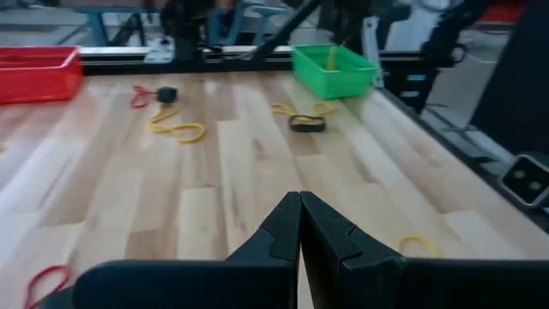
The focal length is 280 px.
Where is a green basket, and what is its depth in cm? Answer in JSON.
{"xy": [344, 82], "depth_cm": 48.1}
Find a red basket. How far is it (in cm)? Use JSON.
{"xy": [40, 69], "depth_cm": 39.8}
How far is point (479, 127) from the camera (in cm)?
208.0
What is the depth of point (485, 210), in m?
0.30
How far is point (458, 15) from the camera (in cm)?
62.4
